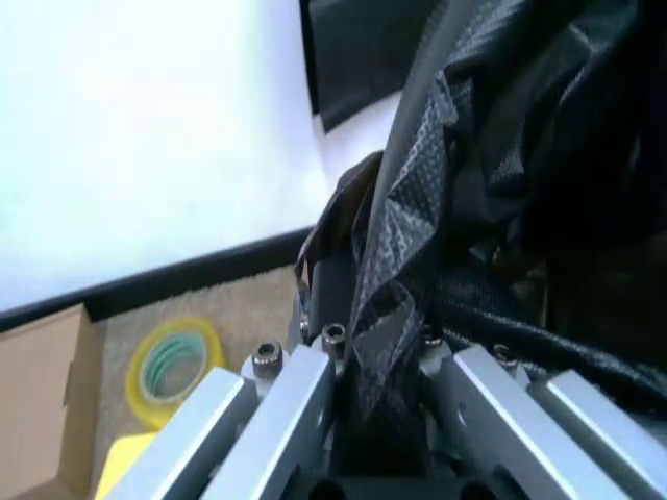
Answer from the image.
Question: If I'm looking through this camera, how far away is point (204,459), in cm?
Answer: In this image, the depth of point (204,459) is roughly 6.8 centimetres.

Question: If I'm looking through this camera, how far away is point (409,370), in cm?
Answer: In this image, the depth of point (409,370) is roughly 8.5 centimetres.

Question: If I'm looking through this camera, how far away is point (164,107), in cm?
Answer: In this image, the depth of point (164,107) is roughly 41.0 centimetres.

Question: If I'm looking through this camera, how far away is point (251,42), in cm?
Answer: In this image, the depth of point (251,42) is roughly 40.1 centimetres.

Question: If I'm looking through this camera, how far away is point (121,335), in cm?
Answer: In this image, the depth of point (121,335) is roughly 51.9 centimetres.

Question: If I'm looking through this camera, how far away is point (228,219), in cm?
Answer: In this image, the depth of point (228,219) is roughly 51.7 centimetres.

